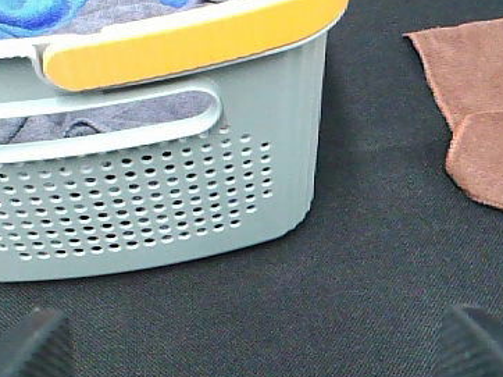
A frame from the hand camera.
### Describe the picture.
A pale grey plastic basket with a yellow-orange handle holds blue and grey cloths on a dark fabric surface, with brown cloth lying to the right.

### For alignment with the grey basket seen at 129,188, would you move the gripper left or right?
left

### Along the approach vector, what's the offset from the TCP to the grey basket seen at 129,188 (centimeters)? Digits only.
23.4

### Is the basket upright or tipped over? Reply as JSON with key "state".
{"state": "upright"}

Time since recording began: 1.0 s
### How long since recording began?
1.0 s

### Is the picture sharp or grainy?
Somewhat grainy

